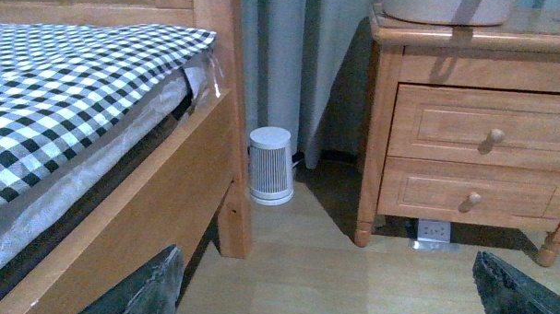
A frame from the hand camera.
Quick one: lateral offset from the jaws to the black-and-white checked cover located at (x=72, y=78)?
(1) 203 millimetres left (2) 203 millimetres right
(1)

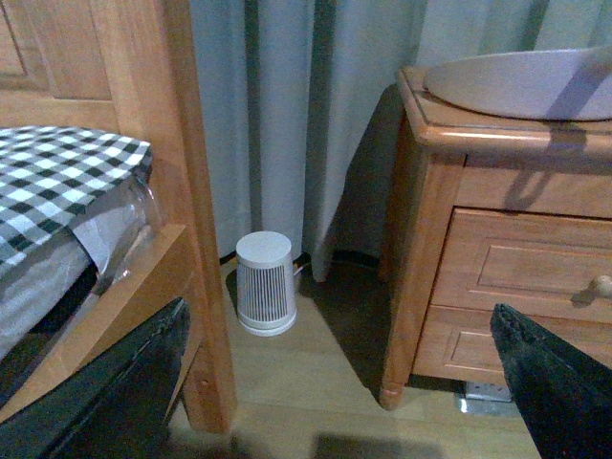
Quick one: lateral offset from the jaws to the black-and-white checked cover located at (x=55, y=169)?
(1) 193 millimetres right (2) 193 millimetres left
(2)

